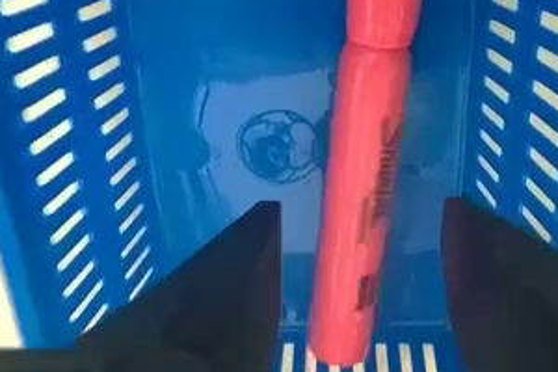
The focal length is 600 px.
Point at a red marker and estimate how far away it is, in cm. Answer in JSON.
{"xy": [365, 155], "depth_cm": 14.2}
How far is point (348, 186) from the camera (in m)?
0.147
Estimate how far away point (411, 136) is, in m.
0.164
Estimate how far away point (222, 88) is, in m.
0.160
